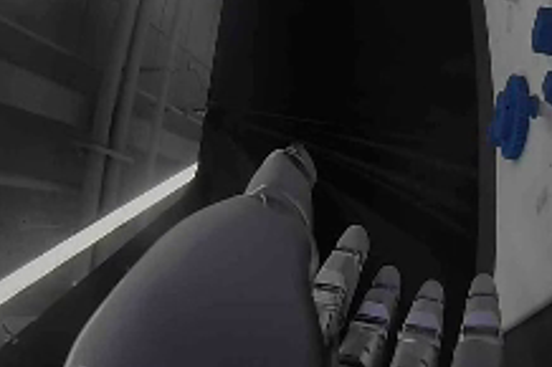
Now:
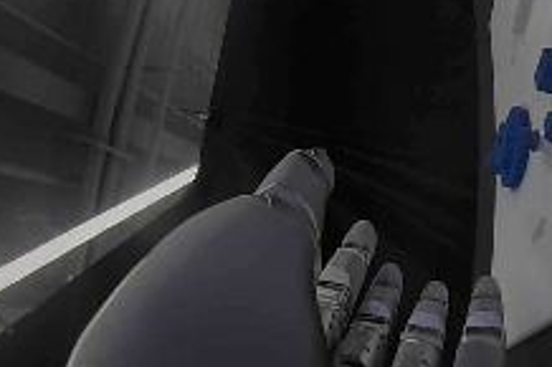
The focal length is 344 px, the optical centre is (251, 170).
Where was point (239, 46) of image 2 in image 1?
[234, 40]
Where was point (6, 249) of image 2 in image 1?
[10, 259]
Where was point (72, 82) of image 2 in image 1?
[68, 88]
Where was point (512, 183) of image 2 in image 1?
[513, 154]
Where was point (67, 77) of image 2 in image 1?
[63, 83]
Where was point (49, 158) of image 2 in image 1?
[49, 165]
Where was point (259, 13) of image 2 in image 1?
[253, 6]
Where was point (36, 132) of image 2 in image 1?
[35, 141]
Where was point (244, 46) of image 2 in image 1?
[239, 40]
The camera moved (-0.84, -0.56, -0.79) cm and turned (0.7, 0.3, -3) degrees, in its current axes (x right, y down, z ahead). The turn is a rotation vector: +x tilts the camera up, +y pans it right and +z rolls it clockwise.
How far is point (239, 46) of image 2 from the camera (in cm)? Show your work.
Same point in image 1: (234, 40)
Lens distortion: too large to triangulate
Depth: about 166.5 cm
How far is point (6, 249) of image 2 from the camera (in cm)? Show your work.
Same point in image 1: (10, 259)
Lens distortion: too large to triangulate
Depth: about 203.8 cm
